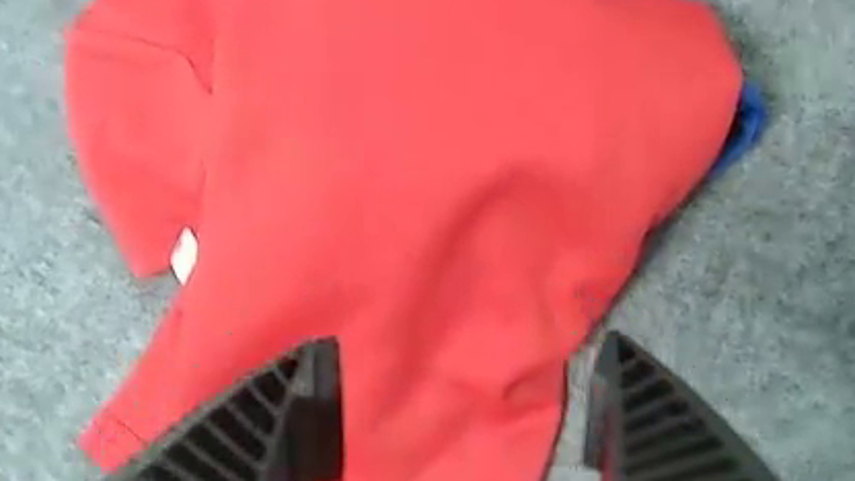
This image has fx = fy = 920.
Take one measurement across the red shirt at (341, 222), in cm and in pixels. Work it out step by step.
True size ≈ 20.2 cm
Opposite edges: (64, 83), (582, 344)
Apparent size = √((582 − 64)² + (344 − 83)²) = 580 px
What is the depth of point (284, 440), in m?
0.11
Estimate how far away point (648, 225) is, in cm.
26.9
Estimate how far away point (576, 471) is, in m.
0.29
